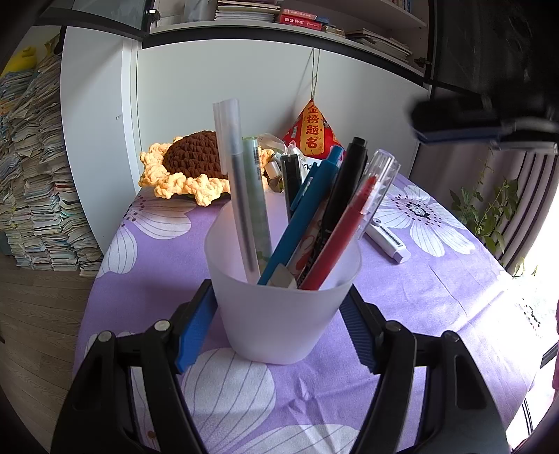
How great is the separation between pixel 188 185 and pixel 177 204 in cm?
7.0

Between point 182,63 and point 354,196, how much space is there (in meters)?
0.60

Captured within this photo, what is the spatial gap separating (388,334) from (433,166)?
98.0 cm

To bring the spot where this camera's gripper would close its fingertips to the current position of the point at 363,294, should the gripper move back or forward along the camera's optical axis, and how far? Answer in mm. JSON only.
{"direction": "forward", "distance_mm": 56}

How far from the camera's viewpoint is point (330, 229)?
10.2cm

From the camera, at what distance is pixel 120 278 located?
165 mm

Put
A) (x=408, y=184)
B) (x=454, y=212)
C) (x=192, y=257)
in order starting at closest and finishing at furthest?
(x=192, y=257)
(x=408, y=184)
(x=454, y=212)

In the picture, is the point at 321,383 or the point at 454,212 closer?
the point at 321,383

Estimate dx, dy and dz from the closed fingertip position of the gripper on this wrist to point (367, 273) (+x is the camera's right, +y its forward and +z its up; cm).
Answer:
(9.1, 7.9, -1.3)

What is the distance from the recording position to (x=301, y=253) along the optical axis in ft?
0.36

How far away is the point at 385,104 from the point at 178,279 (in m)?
0.82

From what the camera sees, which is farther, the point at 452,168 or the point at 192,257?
the point at 452,168

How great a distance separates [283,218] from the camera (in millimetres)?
137

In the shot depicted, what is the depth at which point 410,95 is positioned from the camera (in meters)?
0.61

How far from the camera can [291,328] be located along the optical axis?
9.0 cm

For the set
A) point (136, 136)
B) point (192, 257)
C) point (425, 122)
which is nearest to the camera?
point (425, 122)

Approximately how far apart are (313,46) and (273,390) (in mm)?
750

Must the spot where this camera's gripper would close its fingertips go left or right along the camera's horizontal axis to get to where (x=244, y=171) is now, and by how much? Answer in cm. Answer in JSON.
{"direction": "left", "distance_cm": 1.8}

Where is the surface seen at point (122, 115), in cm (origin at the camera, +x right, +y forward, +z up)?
(-41.1, 38.5, 29.4)

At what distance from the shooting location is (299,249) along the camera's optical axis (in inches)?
4.32

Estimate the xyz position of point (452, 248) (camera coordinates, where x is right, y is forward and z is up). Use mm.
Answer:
(274, 259, -32)

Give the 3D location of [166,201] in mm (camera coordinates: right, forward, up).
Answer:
(-168, 281, 39)

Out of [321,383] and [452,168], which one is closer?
[321,383]

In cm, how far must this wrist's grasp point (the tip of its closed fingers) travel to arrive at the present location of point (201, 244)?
12.8

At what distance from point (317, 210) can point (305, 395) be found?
4.77 inches

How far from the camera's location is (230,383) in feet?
0.37

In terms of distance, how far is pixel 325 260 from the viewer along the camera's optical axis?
0.10 m
